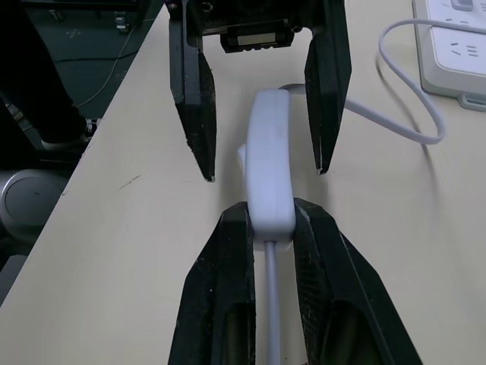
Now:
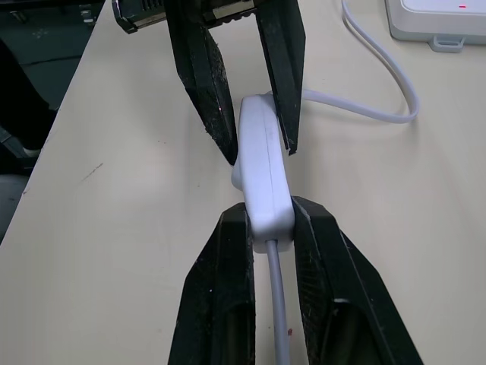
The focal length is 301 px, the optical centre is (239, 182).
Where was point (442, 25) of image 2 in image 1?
[472, 85]
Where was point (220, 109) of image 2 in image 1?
moved
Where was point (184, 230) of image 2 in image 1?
hidden
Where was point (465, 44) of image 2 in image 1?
out of view
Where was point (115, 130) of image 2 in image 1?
[154, 145]
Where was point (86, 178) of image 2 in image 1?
[121, 187]
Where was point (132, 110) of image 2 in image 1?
[171, 128]
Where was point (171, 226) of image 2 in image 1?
[199, 246]
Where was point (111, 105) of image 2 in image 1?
[151, 120]
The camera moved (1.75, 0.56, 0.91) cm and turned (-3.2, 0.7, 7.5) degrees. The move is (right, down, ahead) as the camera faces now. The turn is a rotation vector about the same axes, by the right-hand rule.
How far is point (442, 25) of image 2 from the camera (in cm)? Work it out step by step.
Same point in image 1: (472, 85)
Lens distortion: small
With the camera's turn undone = (472, 85) rotated by (3.2, -0.7, -7.5) degrees = (455, 37)
Shift in x = 455 - 442 = 13 px
Pixels from centre = 455 - 239 = 216 px
Depth = (focal length · move right - pixels from centre · move ahead) / shift = (301 · 1.75 - 216 · 0.91) / 13 = (526.75 - 196.56) / 13 = 330.19 / 13 = 25.4 cm
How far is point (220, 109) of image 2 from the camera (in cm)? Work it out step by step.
Same point in image 1: it moved, so can't triangulate
Depth ≈ 10.9 cm
